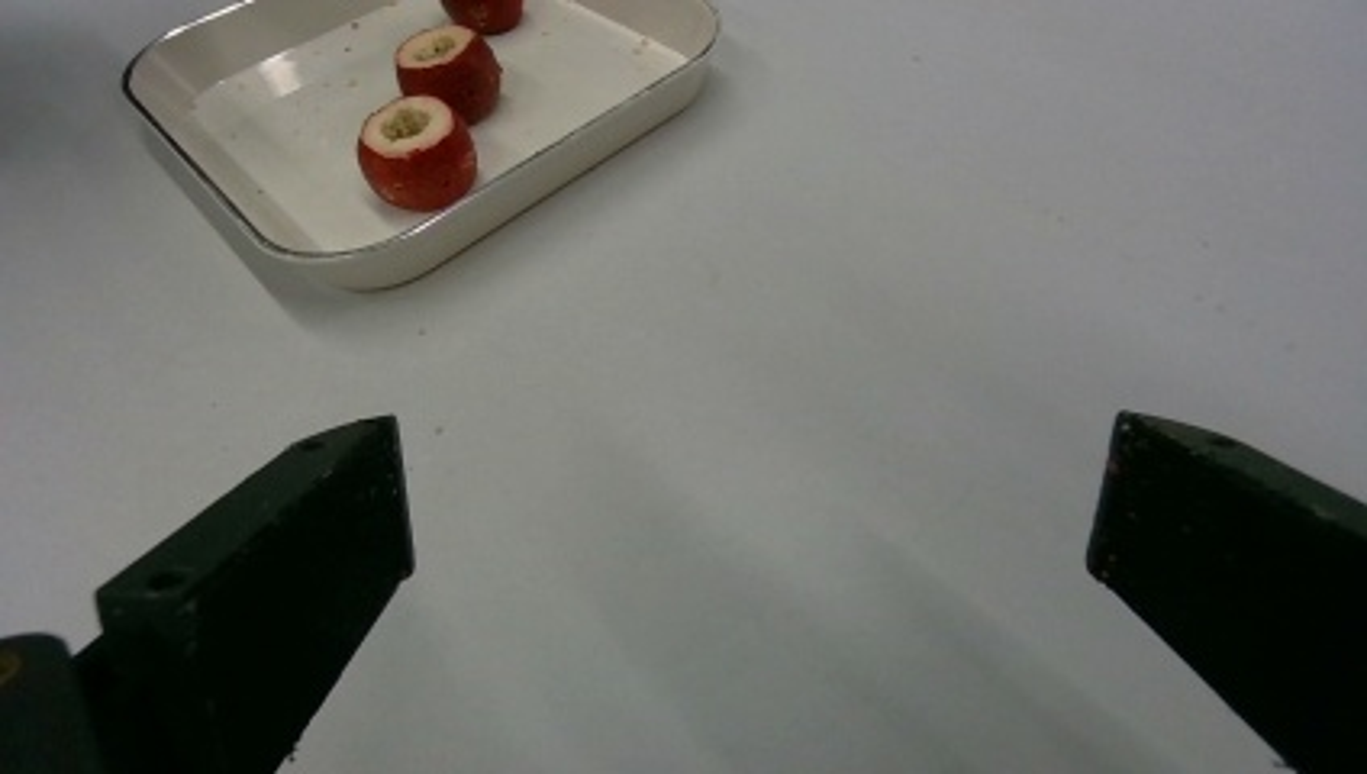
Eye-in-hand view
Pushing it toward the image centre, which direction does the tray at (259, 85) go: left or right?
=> Right
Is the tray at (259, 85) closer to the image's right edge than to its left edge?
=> No
